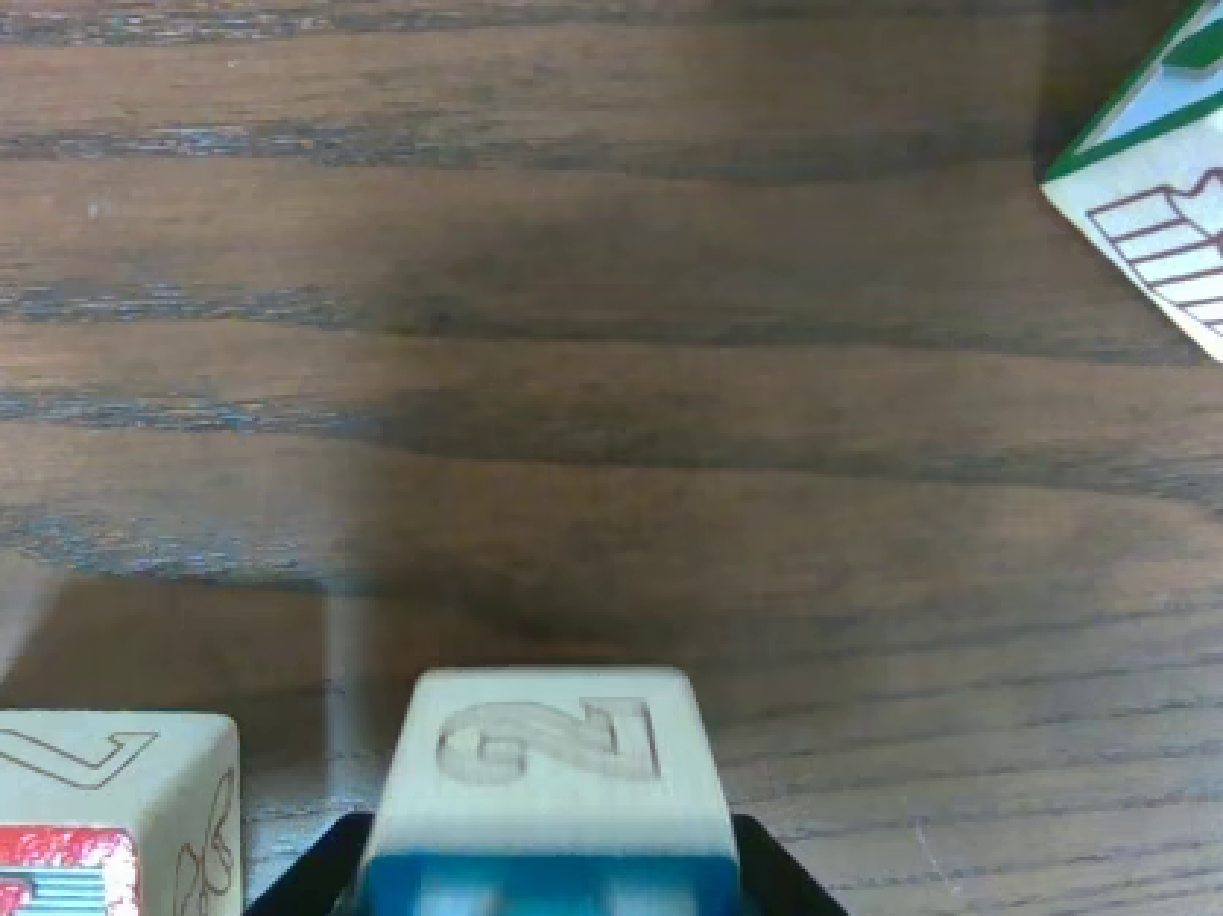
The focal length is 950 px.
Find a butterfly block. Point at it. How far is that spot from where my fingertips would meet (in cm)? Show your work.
Where the fingertips would meet: at (530, 865), depth ≈ 9.5 cm
Butterfly block: at (548, 888), depth ≈ 7.1 cm
Ahead = object depth − fingertip depth = 7.1 − 9.5 = -2.4 cm
Right of the fingertips ≈ 0.2 cm
Down from the fingertips ≈ -0.7 cm
Straight-line distance = √(ahead² + right² + down²) = √((-2.4)² + 0.2² + (-0.7)²) = 2.5 cm
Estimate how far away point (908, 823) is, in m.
0.12
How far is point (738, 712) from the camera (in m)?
0.11
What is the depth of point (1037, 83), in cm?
10.5
